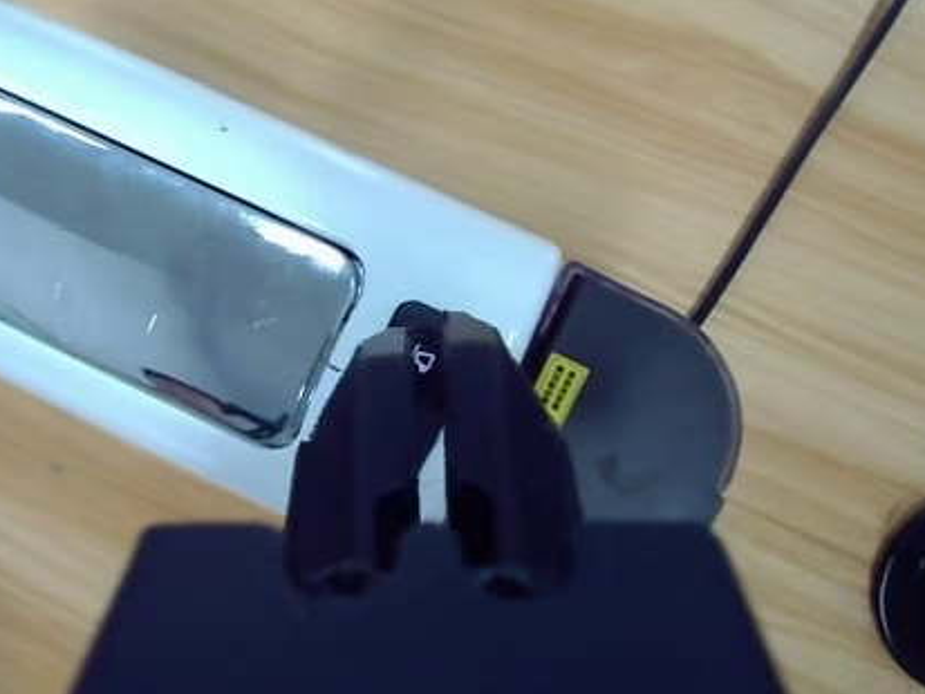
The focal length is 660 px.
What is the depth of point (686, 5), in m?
0.35
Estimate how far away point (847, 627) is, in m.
0.35
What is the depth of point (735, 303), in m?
0.35
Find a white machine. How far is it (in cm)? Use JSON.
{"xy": [155, 256], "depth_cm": 15.4}
